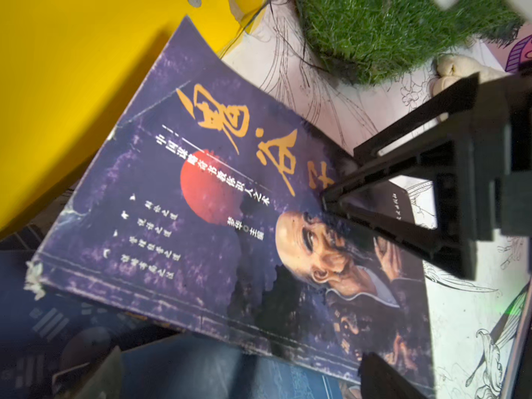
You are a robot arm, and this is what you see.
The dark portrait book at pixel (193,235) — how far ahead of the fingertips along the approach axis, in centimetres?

4.2

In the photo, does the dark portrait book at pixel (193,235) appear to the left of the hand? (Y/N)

Y

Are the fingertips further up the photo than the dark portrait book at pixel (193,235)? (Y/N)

N

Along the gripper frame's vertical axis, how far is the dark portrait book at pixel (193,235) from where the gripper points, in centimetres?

up 2.9

